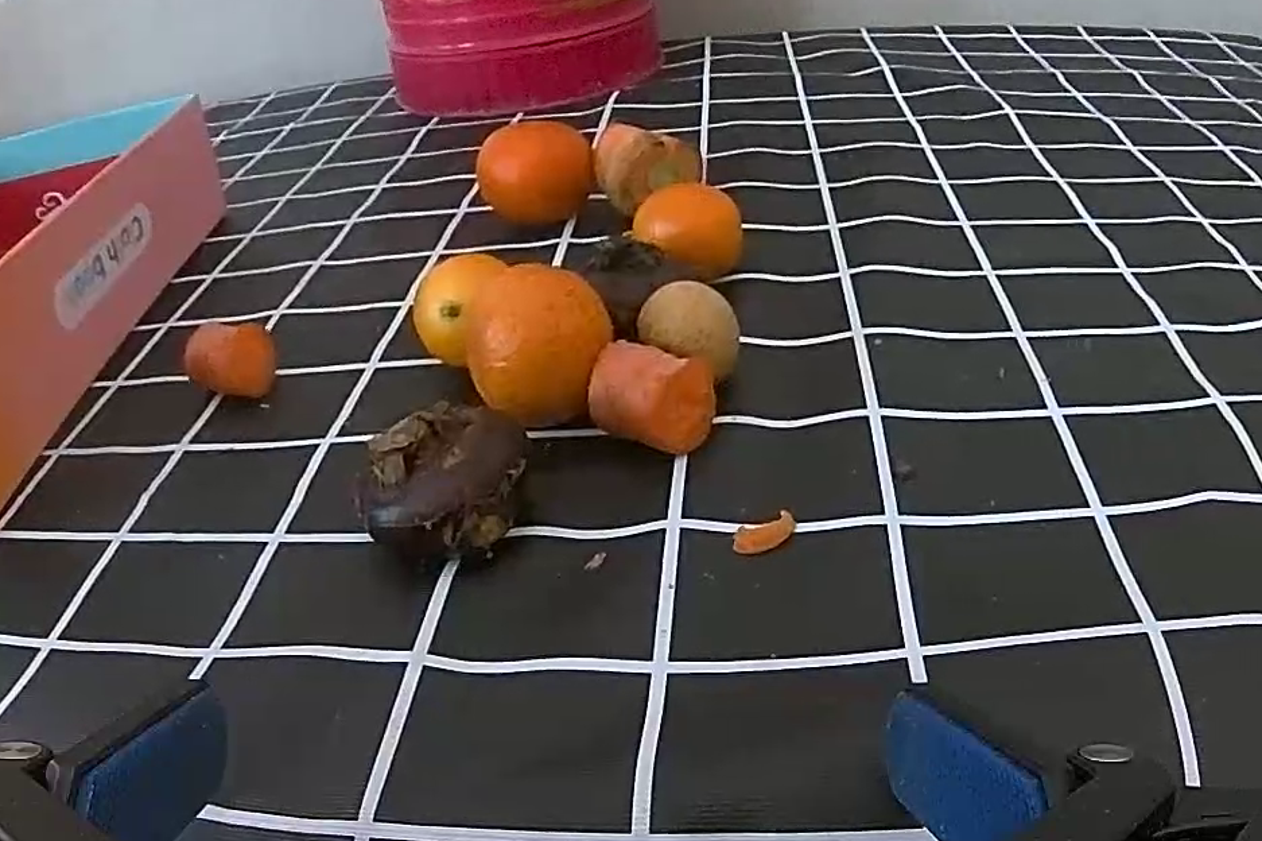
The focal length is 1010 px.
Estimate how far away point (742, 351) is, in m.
0.26
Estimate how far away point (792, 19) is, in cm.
56.9
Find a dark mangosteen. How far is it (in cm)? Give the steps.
Position in the image: (442, 484)
Opposite edges: (422, 562), (459, 403)
Span in the image = √((459 − 422)² + (562 − 403)²) = 163 px
Actual span ≈ 3.5 cm
Depth = focal length × actual span ÷ span in the image = 1010 × 3.5 ÷ 163 = 21.7 cm
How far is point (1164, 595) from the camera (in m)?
0.17
